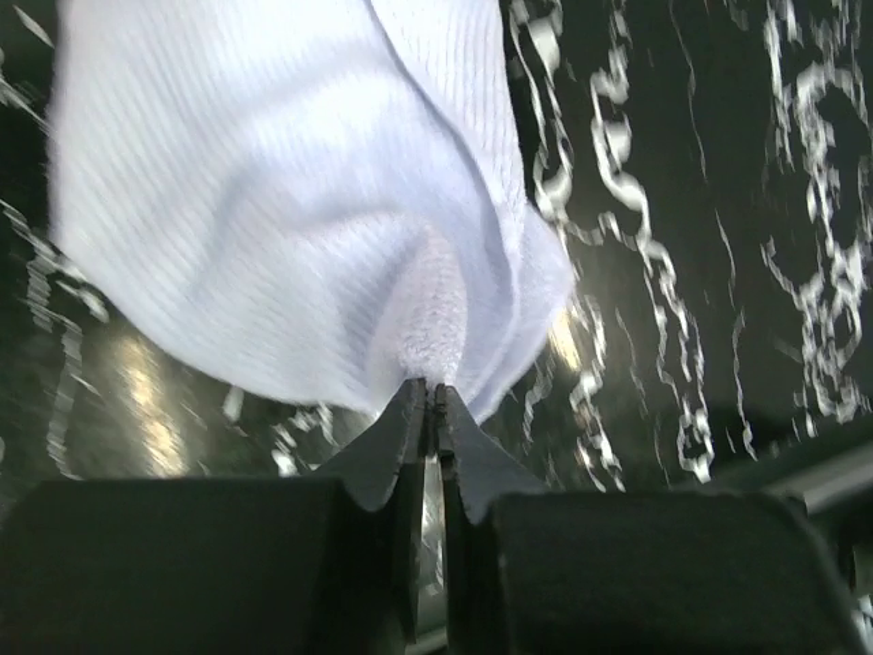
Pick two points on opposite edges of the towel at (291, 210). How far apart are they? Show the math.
Real size ~ 20.8 cm
Edge pixels: (51, 210), (535, 210)
Size in pixels = 535 - 51 = 484 px
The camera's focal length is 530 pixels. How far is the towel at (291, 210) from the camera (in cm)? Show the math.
Distance from the camera = focal length * real size / size in pixels = 530 * 20.8 / 484 = 22.8 cm
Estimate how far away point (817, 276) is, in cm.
32.7
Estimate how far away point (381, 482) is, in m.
0.078
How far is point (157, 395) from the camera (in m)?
0.231
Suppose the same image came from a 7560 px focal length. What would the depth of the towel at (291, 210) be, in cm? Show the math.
Distance from the camera = focal length * real size / size in pixels = 7560 * 20.8 / 484 = 324.9 cm
